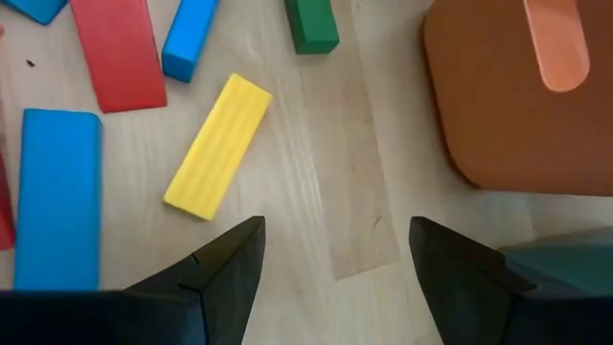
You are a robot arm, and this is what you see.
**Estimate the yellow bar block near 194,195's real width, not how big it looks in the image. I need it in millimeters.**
23 millimetres

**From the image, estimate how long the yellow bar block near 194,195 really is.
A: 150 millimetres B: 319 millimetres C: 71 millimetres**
C: 71 millimetres

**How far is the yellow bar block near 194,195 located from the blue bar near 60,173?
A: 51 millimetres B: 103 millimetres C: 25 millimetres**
A: 51 millimetres

